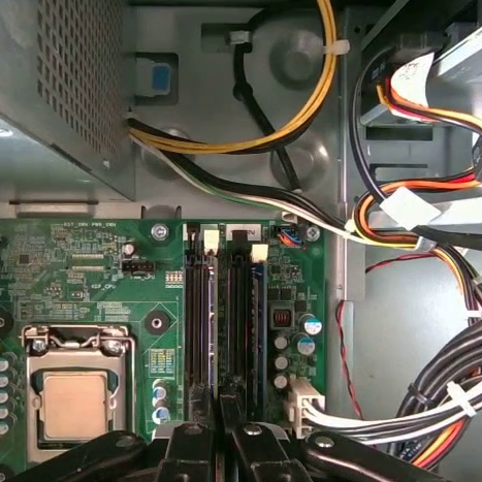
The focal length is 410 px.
- is the silver processor at x=75, y=400 over 0.053 m wide
(yes/no)
- no
- the depth at the silver processor at x=75, y=400? Tell me briefly.
- About 0.189 m from the camera.
